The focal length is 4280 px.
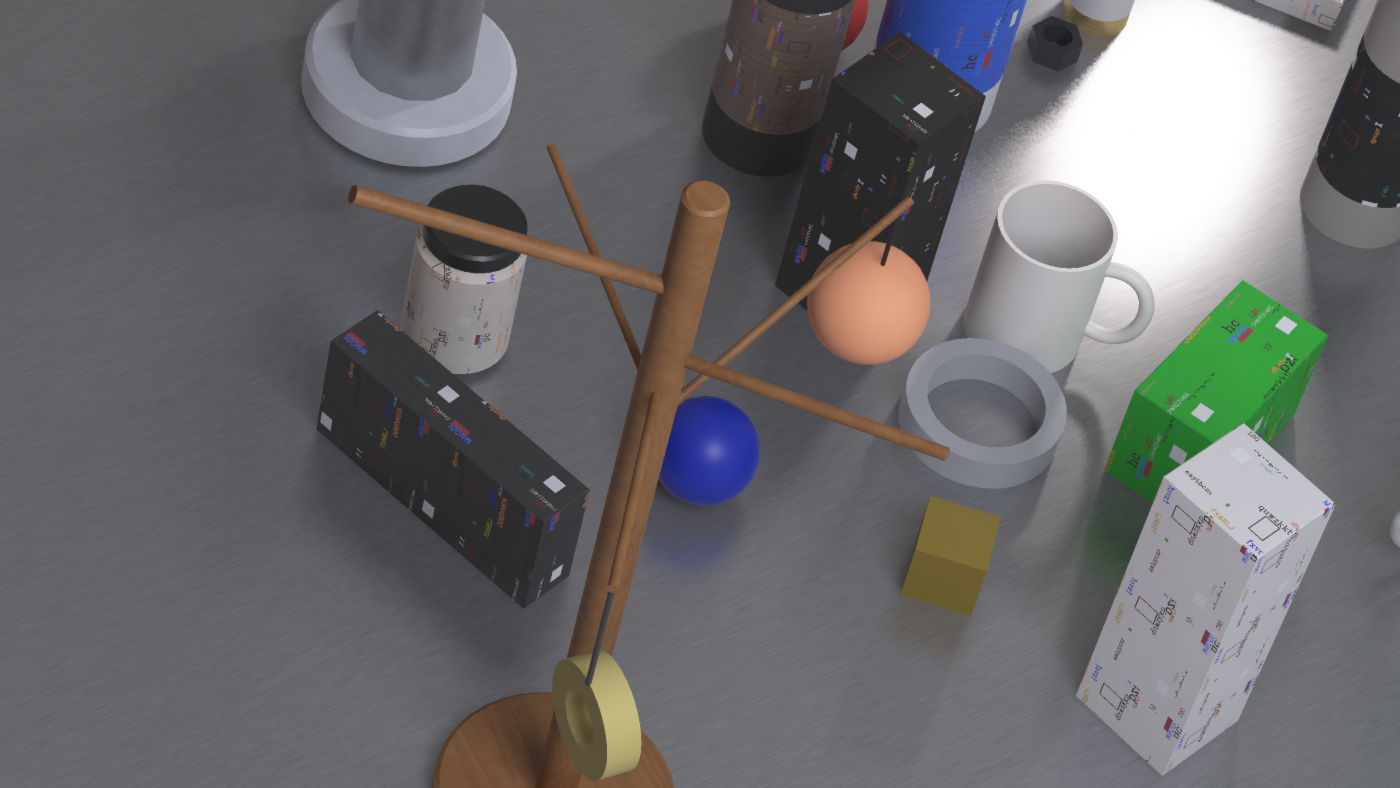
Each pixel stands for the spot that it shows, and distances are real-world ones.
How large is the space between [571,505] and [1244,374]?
45.0 centimetres

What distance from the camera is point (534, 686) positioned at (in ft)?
8.203

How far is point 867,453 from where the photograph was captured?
2.662m

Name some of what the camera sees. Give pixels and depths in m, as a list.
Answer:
- jar (465,283): 2.575 m

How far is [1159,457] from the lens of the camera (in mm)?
2647

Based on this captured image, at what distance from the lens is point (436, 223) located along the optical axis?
2.045 metres

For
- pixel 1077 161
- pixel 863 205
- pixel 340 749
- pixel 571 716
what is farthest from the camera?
pixel 1077 161

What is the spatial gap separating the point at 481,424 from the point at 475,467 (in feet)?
0.101

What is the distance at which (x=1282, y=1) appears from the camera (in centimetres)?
298.5

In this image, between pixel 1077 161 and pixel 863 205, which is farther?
pixel 1077 161

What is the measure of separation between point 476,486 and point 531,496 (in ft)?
0.129

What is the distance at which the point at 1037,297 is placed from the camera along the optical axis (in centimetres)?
267.3

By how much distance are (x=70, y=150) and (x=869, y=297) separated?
2.171 ft

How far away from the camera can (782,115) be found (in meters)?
2.758

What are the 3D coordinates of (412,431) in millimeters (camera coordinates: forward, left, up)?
(2522, 170, -22)

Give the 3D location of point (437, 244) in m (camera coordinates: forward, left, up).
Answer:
(2.567, 0.158, 0.090)

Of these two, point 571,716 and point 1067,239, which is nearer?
point 571,716

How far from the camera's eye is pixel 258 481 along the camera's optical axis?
2.564 metres
